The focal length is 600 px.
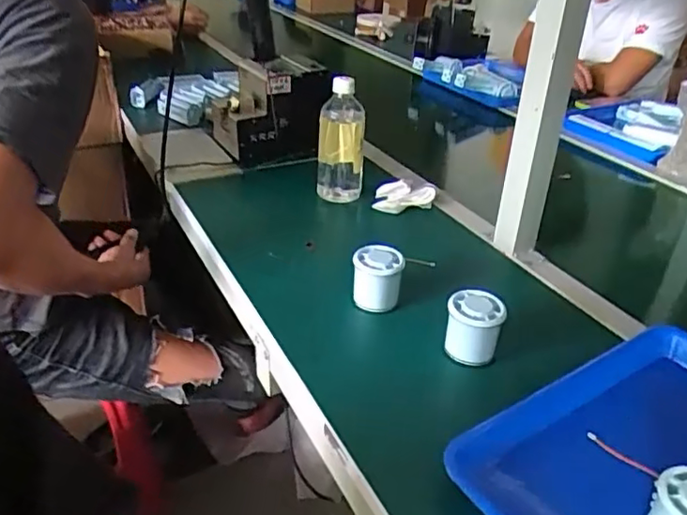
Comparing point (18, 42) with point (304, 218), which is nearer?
point (18, 42)

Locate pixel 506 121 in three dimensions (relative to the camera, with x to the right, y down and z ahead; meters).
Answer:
(0.391, -0.327, 1.423)

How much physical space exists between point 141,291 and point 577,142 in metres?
1.021

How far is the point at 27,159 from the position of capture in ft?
2.007

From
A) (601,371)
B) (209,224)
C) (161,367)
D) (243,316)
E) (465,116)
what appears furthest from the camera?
(465,116)

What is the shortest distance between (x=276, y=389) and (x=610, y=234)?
2.775 feet

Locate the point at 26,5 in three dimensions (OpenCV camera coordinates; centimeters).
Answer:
(-34.6, -27.6, 64.1)

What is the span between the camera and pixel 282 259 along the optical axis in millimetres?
784

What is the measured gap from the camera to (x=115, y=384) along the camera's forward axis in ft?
3.158

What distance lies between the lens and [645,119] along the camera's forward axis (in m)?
1.207

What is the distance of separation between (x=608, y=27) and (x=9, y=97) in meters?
1.625

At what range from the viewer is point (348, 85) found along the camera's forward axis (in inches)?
33.40

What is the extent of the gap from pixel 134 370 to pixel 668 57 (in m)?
1.451

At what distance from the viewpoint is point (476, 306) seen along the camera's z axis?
612 millimetres

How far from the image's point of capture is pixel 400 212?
900 mm

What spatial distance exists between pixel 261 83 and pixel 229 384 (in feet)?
1.690

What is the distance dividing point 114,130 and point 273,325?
30.60 inches

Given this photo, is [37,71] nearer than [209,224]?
Yes

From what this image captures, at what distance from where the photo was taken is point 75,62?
67.5 centimetres

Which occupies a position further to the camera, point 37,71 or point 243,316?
point 243,316

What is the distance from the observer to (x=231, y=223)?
0.854 m

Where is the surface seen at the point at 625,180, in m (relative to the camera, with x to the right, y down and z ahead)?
(0.530, -0.145, 1.121)

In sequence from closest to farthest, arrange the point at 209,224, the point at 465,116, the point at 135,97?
the point at 209,224
the point at 135,97
the point at 465,116
